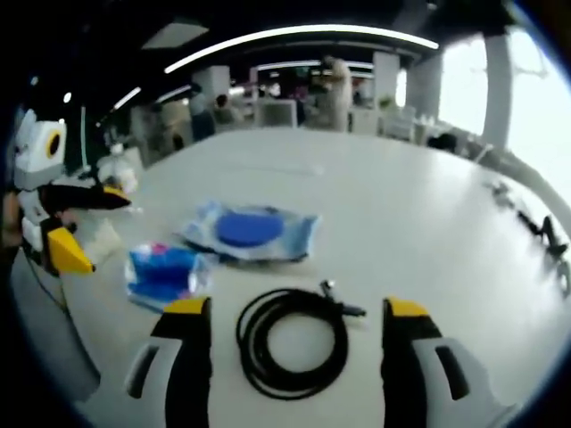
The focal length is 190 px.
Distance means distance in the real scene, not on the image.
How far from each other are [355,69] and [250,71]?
3.40m

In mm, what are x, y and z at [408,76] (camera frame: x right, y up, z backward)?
(3425, 4265, -3755)

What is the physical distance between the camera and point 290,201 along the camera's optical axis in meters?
0.36

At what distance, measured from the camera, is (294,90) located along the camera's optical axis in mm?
2811

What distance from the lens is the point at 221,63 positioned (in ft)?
12.67

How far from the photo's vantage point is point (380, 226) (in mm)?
295

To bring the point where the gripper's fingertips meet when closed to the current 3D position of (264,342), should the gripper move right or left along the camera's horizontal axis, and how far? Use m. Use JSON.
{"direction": "left", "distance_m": 0.039}

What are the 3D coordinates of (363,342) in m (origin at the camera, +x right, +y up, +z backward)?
(0.068, -0.125, -0.149)

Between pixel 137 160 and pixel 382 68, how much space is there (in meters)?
5.79

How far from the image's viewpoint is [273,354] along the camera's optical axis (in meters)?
0.14

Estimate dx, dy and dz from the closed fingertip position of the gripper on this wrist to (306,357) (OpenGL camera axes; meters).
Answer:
(0.000, -0.076, -0.015)

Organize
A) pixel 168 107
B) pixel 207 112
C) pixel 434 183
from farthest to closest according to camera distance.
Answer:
pixel 168 107, pixel 207 112, pixel 434 183

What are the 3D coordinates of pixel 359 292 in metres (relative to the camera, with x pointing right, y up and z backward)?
(0.075, -0.088, -0.198)

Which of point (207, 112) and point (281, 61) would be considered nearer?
point (207, 112)

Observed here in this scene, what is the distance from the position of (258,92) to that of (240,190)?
3426mm

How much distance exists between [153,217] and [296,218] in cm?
31.7

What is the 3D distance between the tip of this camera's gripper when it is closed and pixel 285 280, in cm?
9.6

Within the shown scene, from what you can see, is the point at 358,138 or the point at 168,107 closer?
the point at 358,138

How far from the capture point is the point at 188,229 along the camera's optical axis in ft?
0.90

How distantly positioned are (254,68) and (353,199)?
11.508 feet

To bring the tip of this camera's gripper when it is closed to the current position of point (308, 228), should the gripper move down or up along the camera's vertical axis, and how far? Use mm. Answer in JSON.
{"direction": "up", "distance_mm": 40}

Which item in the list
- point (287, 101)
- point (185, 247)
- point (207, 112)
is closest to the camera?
point (185, 247)

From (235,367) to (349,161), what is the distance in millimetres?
556

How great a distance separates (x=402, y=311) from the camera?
77mm

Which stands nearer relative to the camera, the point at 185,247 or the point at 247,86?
the point at 185,247

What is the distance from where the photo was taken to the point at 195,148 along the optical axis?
31.62 inches

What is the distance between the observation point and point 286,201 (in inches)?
14.19
